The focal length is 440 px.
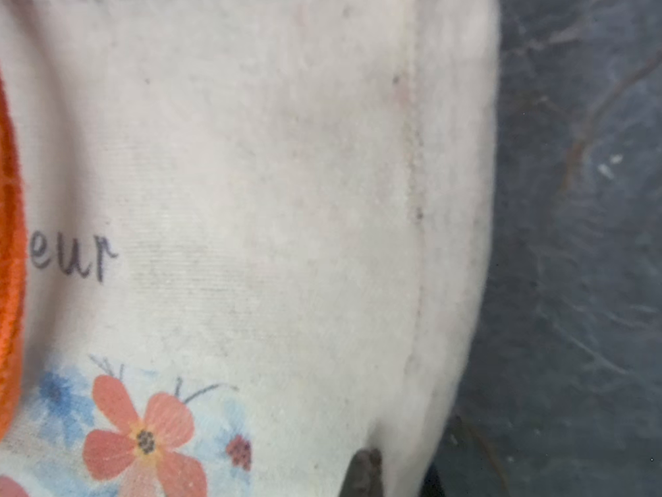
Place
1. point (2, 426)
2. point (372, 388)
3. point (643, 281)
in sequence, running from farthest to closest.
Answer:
point (2, 426)
point (372, 388)
point (643, 281)

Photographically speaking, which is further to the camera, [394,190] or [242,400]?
[242,400]

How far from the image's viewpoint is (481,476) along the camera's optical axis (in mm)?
93

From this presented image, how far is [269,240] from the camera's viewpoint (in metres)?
0.086

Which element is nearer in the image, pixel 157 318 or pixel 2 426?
pixel 157 318

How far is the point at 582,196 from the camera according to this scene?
0.231ft

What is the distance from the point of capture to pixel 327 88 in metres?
0.071

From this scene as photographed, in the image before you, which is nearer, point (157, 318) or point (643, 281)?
point (643, 281)

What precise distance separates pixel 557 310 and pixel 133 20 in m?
0.089

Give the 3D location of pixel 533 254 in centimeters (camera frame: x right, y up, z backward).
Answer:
(3.7, -0.1, -7.7)

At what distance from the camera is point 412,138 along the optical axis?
0.072 metres

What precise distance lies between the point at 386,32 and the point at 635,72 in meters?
0.040

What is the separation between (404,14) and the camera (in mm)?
65

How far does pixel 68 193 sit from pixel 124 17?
3.9 centimetres

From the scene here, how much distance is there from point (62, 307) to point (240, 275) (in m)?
0.050

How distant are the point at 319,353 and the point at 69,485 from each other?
9.2cm

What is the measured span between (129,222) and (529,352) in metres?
0.084

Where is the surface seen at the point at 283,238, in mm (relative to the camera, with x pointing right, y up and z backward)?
(-8, 2, -85)

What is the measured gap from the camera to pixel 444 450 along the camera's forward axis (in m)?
0.096

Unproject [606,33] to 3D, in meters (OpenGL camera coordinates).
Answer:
(0.044, 0.032, -0.063)

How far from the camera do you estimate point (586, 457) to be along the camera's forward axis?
0.081 metres

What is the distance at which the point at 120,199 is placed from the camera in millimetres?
96

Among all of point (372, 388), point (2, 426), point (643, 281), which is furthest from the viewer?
point (2, 426)
